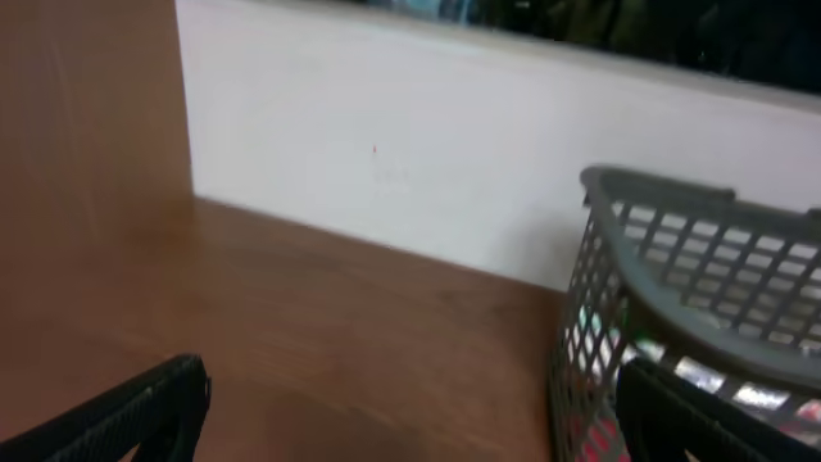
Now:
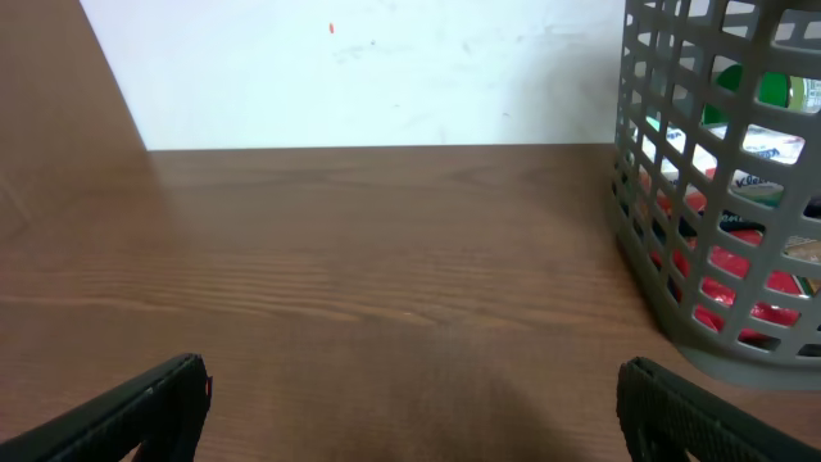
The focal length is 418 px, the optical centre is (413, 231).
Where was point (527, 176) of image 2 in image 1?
[497, 310]
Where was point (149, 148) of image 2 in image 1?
[197, 192]
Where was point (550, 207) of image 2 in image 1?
[507, 345]
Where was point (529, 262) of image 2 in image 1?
[479, 392]
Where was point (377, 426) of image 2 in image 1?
out of view
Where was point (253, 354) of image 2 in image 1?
[268, 423]
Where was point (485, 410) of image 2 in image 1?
out of view
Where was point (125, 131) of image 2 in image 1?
[182, 178]
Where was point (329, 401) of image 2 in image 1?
out of view
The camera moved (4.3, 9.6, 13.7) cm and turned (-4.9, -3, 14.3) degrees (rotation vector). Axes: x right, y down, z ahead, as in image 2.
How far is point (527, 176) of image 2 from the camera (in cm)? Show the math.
In image 1: (497, 310)
Lens distortion: small
With the camera's turn undone = (497, 310) rotated by (4.9, 3, -14.3) degrees = (531, 249)
Parallax in y = 249 - 176 = 73 px
Pixels from centre = 249 - 231 = 18 px
Depth = (focal length * move down - pixels from centre * move ahead) / parallax = (418 * 9.6 - 18 * 13.7) / 73 = (4012.8 - 246.6) / 73 = 3766.2 / 73 = 51.6 cm
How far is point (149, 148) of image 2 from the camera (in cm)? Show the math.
In image 1: (197, 192)
Lens distortion: small
With the camera's turn undone = (197, 192) rotated by (4.9, 3, -14.3) degrees = (215, 209)
Parallax in x = 215 - 149 = 66 px
Pixels from centre = 215 - 413 = -198 px
Depth = (focal length * move right - pixels from centre * move ahead) / parallax = (418 * 4.3 - (-198) * 13.7) / 66 = (1797.4 - (-2712.6)) / 66 = 4510 / 66 = 68.3 cm
